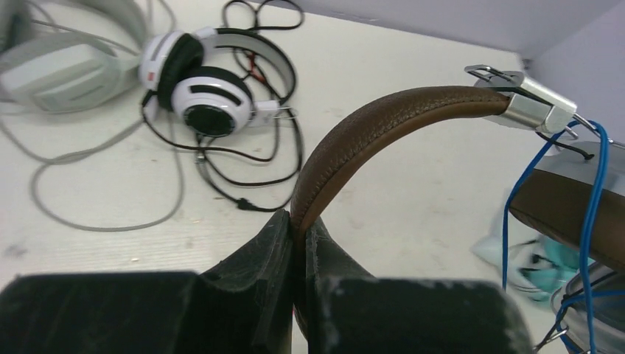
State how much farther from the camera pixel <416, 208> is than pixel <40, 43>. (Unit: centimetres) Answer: 20.4 centimeters
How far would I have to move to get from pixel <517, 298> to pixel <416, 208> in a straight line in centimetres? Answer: 24.1 centimeters
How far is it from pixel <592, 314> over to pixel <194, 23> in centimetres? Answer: 57.3 centimeters
